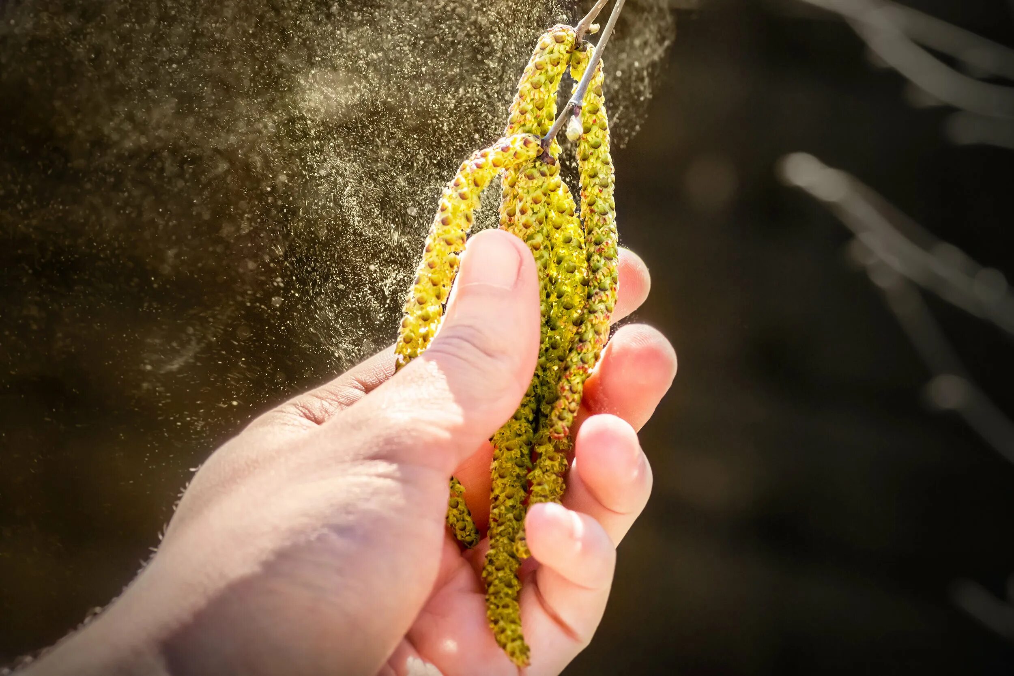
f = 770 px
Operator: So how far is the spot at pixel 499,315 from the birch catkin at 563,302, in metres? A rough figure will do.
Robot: 0.02
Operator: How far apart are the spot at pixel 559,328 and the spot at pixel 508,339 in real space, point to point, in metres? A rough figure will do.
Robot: 0.02
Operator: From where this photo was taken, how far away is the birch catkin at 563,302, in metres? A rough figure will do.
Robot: 0.17
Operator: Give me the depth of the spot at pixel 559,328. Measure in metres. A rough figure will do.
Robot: 0.17
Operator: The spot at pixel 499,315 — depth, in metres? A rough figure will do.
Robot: 0.15
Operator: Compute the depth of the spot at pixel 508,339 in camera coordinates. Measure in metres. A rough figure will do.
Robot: 0.15
